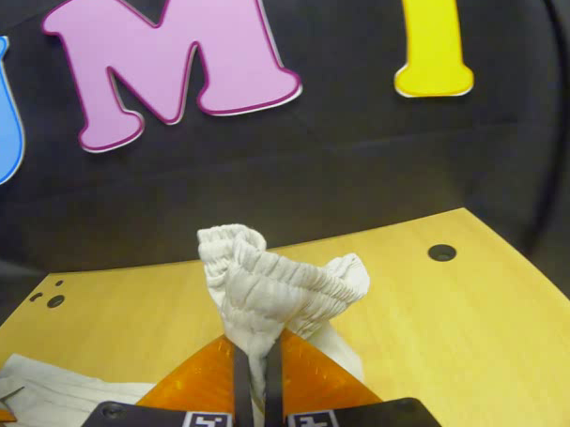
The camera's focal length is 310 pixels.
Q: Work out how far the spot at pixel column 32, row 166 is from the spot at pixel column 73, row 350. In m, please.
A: ~0.403 meters.
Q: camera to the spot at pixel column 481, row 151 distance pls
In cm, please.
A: ~52.0 centimeters.
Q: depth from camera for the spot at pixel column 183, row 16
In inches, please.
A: ~12.4 inches.
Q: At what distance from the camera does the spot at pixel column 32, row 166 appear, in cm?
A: ~41.2 centimeters.
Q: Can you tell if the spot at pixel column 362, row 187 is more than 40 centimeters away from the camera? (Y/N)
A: Y.
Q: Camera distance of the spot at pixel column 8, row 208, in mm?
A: ~454 millimeters.
